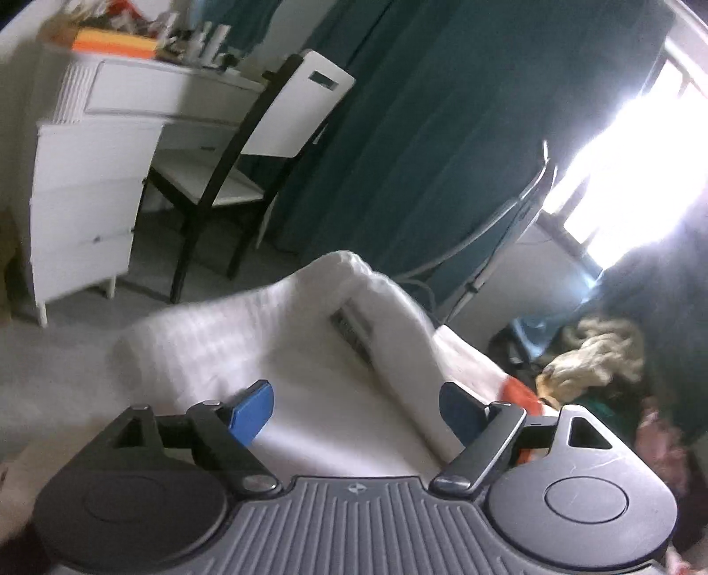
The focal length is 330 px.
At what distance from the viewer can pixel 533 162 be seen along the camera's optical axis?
1162 mm

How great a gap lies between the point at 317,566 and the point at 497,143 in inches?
59.27

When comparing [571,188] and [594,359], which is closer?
[594,359]

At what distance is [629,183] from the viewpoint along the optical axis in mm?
1099

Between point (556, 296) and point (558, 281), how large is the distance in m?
0.065

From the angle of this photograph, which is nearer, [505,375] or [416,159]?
[505,375]

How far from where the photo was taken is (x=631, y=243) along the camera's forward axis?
106.6cm

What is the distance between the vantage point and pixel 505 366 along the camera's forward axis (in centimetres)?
108.8

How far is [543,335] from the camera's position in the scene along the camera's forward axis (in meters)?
1.229

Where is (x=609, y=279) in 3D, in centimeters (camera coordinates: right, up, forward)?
(109.3, 11.9, 112.6)

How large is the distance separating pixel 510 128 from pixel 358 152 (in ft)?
2.359

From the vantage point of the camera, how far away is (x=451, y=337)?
43.2 cm

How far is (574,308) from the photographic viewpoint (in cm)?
126.7

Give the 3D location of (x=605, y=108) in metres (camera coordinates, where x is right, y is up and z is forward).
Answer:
(1.094, 0.874, 0.939)

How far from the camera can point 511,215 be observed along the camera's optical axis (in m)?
1.156

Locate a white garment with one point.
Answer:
[274,350]

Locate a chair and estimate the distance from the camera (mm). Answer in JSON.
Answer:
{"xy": [248, 147], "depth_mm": 847}

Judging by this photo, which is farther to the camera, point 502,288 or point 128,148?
point 502,288

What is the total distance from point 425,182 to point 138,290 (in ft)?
4.130
